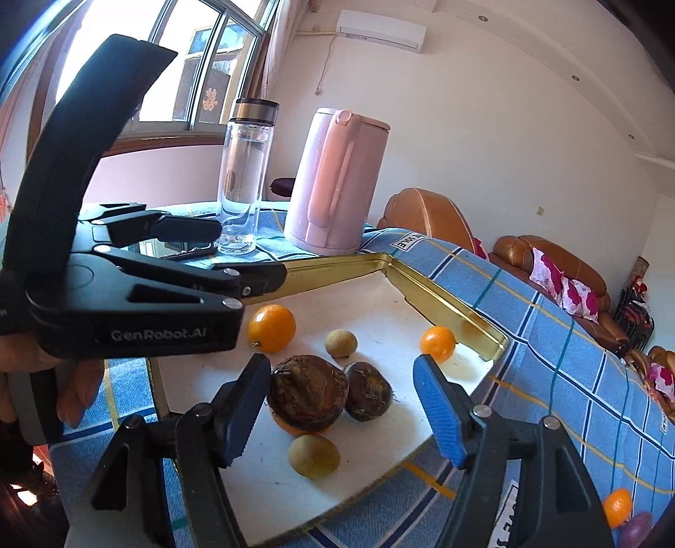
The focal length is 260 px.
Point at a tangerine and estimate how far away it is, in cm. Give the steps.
Location: (273, 322)
Endpoints: (258, 347), (287, 308)
Span in the image = √((287 − 258)² + (347 − 308)²) = 49 px
Physical span ≈ 3.7 cm
Depth = focal length × physical span ÷ span in the image = 260 × 3.7 ÷ 49 = 19.6 cm
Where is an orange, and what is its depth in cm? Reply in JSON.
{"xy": [439, 341], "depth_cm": 22.3}
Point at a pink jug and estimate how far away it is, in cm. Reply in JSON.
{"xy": [341, 162], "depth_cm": 28.9}
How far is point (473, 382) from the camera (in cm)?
21.8
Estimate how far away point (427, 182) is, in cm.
217.7
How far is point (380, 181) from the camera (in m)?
2.248
